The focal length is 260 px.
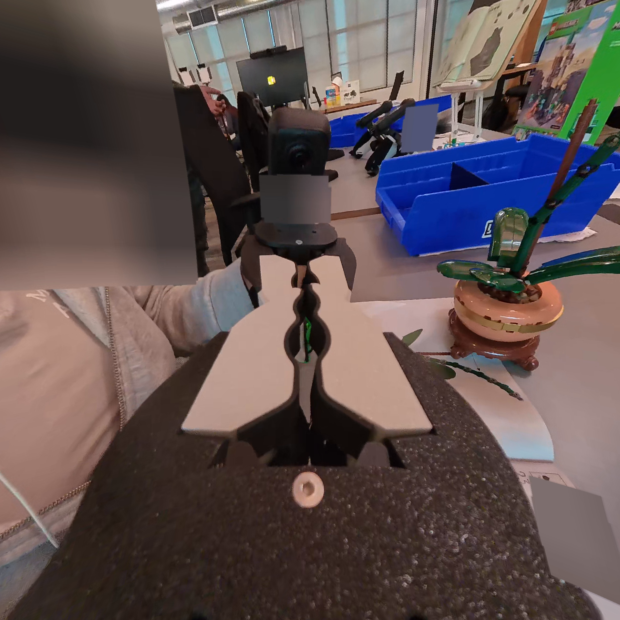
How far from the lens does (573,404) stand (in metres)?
0.22

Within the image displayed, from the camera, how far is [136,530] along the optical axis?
4.4 cm

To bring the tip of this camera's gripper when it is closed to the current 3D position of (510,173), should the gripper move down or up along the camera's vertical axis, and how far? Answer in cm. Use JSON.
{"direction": "up", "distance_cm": 26.1}

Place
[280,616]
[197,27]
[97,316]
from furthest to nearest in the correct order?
1. [197,27]
2. [97,316]
3. [280,616]

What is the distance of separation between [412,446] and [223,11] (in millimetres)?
7584

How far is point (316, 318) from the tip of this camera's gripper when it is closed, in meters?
0.04

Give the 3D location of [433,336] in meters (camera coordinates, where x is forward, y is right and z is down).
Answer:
(0.298, 0.142, 0.030)

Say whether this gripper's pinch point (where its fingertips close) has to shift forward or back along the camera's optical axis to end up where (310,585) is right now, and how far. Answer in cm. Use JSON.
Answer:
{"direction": "back", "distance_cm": 10.4}

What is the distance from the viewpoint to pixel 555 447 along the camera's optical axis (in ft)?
0.65

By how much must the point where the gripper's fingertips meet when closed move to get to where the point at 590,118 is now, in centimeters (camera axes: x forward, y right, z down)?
(1.5, 17.1, -10.6)

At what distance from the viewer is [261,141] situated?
1914 millimetres

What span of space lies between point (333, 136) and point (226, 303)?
127.1cm

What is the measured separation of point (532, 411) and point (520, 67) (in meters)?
4.46

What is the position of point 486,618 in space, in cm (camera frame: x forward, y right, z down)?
(3.6, 2.5, 4.3)

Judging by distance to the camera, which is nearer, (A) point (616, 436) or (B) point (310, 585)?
(B) point (310, 585)

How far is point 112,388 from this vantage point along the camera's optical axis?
0.23 meters

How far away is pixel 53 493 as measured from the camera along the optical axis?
17.8 centimetres

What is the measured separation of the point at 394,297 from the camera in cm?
36.3

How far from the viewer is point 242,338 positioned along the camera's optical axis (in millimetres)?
91

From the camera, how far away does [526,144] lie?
490 millimetres

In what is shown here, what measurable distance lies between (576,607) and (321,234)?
218 mm

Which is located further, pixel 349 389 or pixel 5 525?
pixel 5 525

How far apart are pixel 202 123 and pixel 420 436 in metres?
1.31

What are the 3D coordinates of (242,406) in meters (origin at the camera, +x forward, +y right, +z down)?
(0.069, -0.018, 0.025)

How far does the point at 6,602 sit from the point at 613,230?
0.76 metres

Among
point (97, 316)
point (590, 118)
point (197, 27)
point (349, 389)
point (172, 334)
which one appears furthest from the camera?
point (197, 27)
